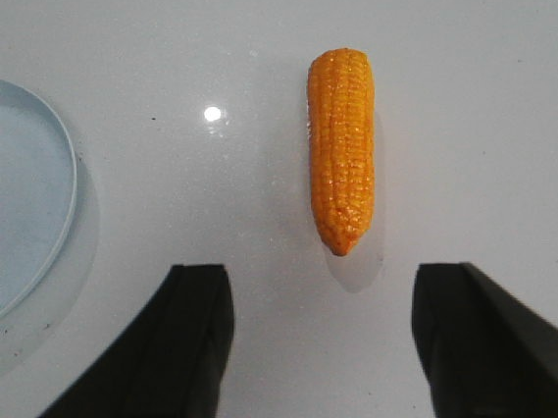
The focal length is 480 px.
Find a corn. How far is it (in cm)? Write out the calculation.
Position in the image: (341, 147)
Edges: (340, 49), (343, 255)
Size in pixels = sqrt((343 - 340)^2 + (255 - 49)^2) = 206 px
Actual size: about 13.1 cm
Depth = focal length * actual size / size in pixels = 480 * 13.1 / 206 = 30.5 cm
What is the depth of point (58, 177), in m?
0.32
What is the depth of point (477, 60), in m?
0.37
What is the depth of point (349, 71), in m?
0.31
